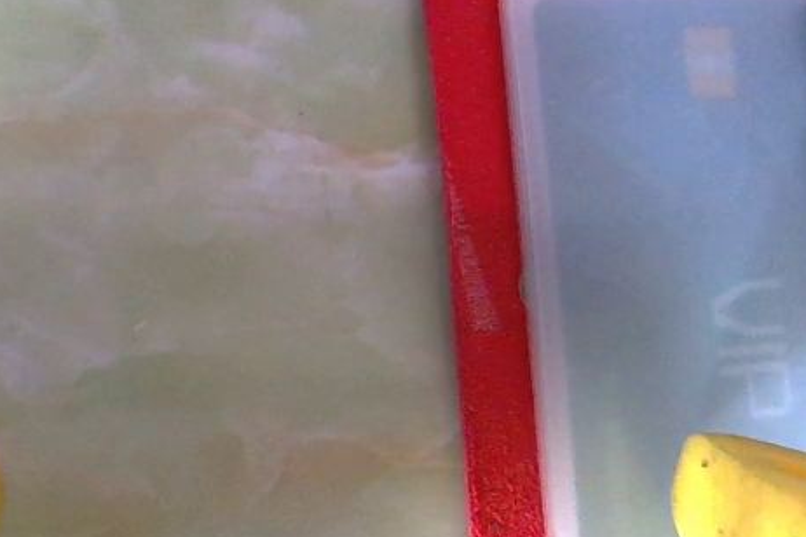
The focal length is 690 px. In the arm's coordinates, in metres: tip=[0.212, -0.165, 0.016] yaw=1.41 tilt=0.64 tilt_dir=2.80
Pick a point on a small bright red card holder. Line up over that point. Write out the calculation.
Small bright red card holder: pixel (478, 318)
Where the gripper would land: (327, 419)
Gap right in the picture ≈ 0.023 m
Gap up in the picture ≈ 0.015 m
Picture right, in the arm's axes = (cos(yaw), sin(yaw)) = (cos(1.41), sin(1.41)) = (0.160, 0.987)
Picture up, in the arm's axes = (-sin(yaw), cos(yaw)) = (-0.987, 0.160)
Move = gap right × picture right + gap up × picture up = 0.023 × (0.160, 0.987) + 0.015 × (-0.987, 0.160) = (-0.011, 0.025) m
Goal = tip + move = (0.212, -0.165) + (-0.011, 0.025) = (0.201, -0.140) m
Length of the move = √((-0.011)² + 0.025²) = 0.027 m
Lined up to begin with (within 0.02 m)? 0.027 ≥ 0.02, so no
